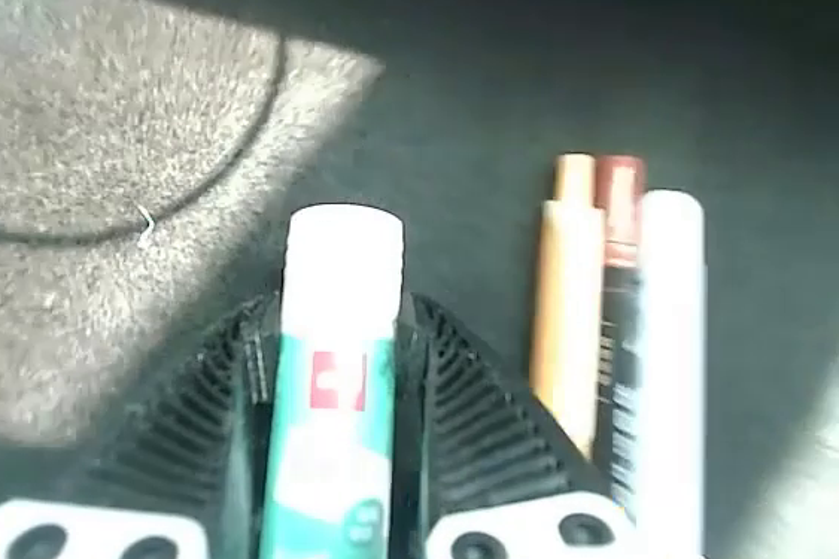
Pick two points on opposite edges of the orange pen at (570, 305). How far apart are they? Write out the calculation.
Actual size ≈ 1.5 cm
Endpoints: (535, 303), (601, 307)
Size in the image = √((601 - 535)² + (307 - 303)²) = 66 px
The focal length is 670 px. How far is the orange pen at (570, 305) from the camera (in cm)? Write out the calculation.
Distance from the camera = focal length · actual size / size in the image = 670 · 1.5 / 66 = 15.2 cm
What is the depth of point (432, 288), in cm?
16.6
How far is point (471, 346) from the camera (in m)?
0.114
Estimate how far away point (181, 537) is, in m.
0.074
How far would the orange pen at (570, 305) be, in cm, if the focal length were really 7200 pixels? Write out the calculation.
Distance from the camera = focal length · actual size / size in the image = 7200 · 1.5 / 66 = 163.6 cm
